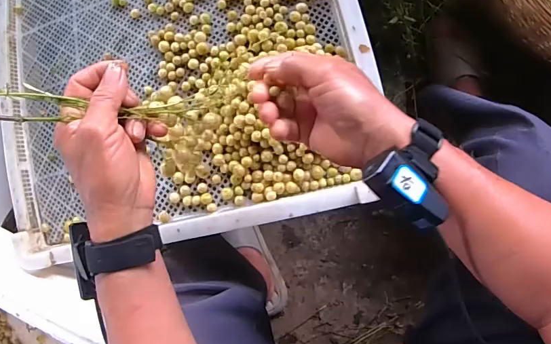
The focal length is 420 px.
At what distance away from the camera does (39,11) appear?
61.6 cm

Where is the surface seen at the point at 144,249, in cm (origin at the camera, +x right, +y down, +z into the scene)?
(-10.0, 5.8, 30.3)

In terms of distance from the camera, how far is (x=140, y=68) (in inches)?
23.30

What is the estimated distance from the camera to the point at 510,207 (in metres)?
0.295

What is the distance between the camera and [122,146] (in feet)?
0.955

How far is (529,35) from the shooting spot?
583 millimetres

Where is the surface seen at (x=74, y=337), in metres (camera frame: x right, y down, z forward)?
(-0.264, 0.213, 0.469)

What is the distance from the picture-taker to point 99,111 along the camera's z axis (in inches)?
11.32

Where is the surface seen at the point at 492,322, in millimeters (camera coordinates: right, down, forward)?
(230, 160, 381)

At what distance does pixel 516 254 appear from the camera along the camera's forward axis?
292 mm

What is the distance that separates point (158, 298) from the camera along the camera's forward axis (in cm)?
31.3

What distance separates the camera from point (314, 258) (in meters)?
0.862
